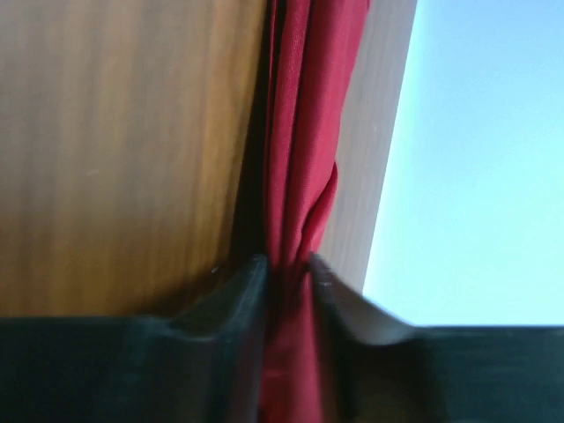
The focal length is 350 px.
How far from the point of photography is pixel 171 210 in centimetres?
12.0

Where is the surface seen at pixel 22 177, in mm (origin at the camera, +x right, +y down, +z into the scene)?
(-57, -8, 73)

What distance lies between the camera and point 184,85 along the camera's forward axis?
11.4 cm

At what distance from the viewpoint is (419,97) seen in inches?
24.98

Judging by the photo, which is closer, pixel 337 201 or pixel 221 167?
pixel 221 167

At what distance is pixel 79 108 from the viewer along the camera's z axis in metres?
0.08

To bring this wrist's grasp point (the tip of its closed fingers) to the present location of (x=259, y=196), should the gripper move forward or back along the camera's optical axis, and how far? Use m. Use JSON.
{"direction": "forward", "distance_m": 0.032}

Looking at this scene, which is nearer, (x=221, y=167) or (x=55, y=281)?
(x=55, y=281)

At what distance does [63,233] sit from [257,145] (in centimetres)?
10.3

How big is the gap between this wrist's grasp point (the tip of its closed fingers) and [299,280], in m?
0.01

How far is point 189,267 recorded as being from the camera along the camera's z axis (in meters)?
0.14

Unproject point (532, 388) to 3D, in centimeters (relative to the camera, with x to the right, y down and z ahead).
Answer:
(2.1, 1.5, 3.0)

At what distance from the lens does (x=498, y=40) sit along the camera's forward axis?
1.916 ft

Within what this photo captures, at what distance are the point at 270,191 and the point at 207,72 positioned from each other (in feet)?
0.16

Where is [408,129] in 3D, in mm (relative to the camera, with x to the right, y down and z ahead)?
(223, -164, 645)

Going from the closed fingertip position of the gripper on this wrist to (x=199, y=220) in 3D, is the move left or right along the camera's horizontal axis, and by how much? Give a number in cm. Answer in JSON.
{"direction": "left", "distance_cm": 3.4}

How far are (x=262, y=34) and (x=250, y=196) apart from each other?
74 mm

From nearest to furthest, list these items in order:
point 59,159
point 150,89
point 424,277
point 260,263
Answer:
point 59,159
point 150,89
point 260,263
point 424,277

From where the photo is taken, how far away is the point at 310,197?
5.81 inches

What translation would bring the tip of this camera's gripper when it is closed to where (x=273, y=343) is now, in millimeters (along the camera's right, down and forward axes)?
(-5, 34, -7)

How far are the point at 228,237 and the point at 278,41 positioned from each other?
92mm

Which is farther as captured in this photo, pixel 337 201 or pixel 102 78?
pixel 337 201

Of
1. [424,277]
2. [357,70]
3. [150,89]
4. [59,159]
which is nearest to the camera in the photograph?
[59,159]

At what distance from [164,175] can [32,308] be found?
0.05 m

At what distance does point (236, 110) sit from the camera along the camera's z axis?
0.479 ft

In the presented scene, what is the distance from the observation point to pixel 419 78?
0.63 meters

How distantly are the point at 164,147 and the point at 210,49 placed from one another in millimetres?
41
